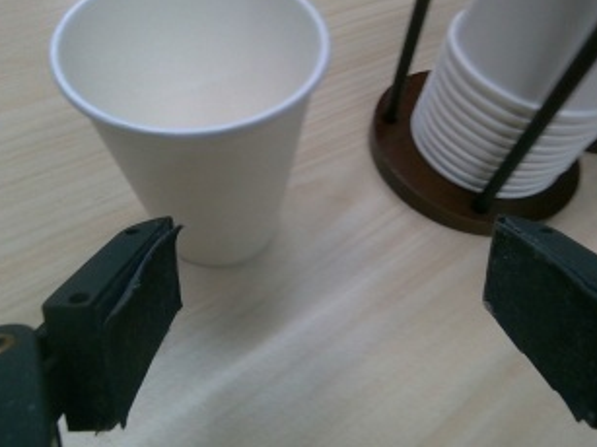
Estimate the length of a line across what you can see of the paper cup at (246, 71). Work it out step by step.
True size ≈ 7.2 cm
Endpoints: (117, 164), (321, 18)
Size in the image = √((321 - 117)² + (164 - 18)²) = 251 px
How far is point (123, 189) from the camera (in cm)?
19.5
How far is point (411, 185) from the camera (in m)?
0.196
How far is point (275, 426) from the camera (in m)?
0.146
